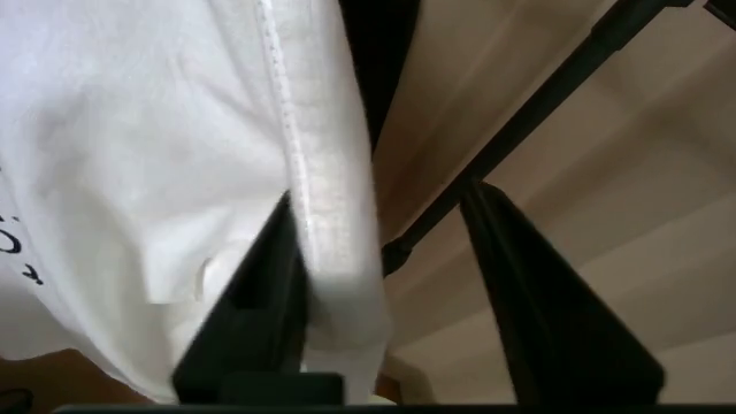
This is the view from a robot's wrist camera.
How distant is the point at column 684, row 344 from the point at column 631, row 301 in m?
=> About 0.08 m
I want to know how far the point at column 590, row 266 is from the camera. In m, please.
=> About 0.56 m
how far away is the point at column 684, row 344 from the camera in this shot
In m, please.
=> About 0.51 m
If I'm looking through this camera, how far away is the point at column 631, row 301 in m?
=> About 0.54 m
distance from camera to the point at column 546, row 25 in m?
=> About 0.44 m
